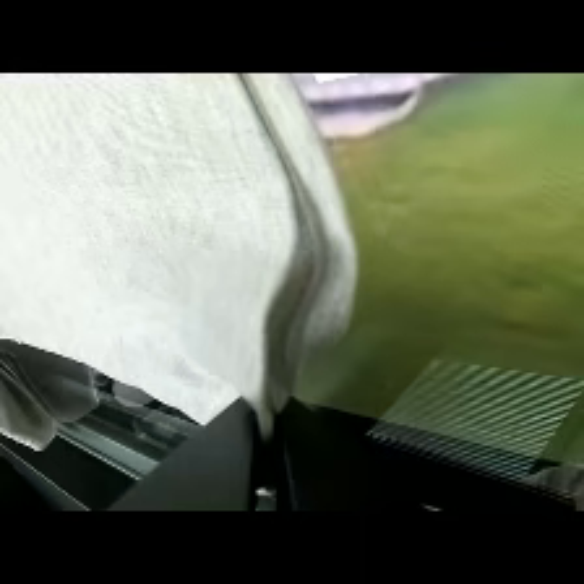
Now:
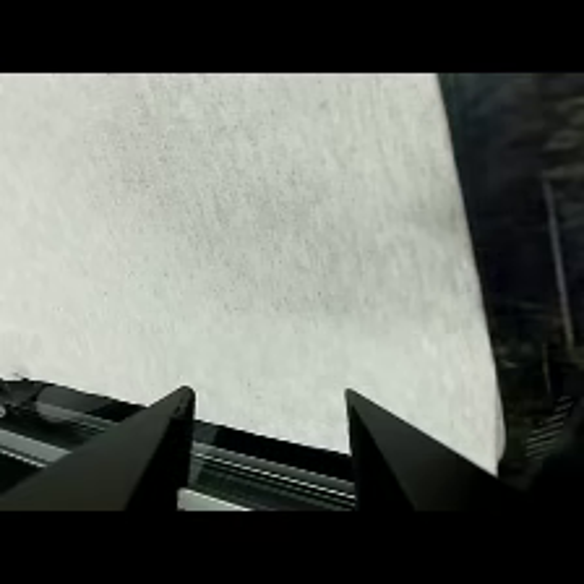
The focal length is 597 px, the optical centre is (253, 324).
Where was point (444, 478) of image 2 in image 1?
on the gripper
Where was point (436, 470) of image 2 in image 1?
on the gripper
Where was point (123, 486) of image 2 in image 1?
on the gripper
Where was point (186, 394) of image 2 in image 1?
on the gripper
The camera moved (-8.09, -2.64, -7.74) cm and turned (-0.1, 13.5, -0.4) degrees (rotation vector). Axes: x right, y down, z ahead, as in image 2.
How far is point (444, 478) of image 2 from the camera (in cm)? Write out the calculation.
Match in image 1: it moves with the camera, so can't triangulate
Depth ≈ 10.9 cm
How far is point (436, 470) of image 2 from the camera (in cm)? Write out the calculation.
Match in image 1: it moves with the camera, so can't triangulate
Depth ≈ 11.2 cm
